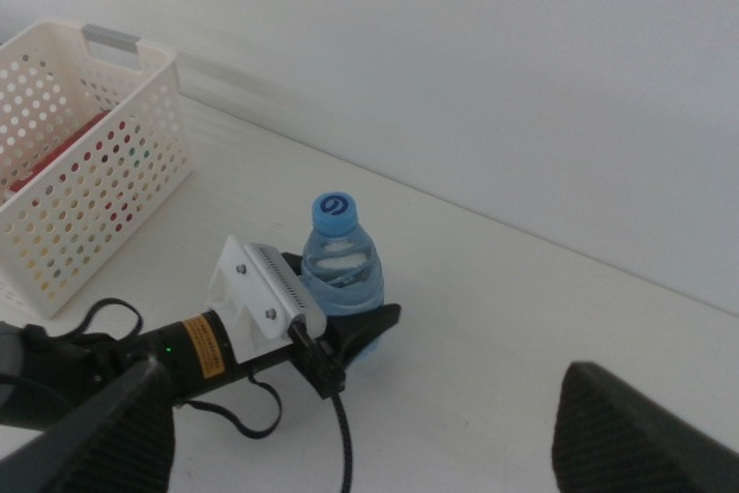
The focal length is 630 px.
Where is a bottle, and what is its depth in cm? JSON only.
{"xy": [340, 257], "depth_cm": 44.9}
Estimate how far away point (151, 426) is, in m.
0.106
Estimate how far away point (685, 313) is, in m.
0.570
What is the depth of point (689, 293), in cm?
57.2
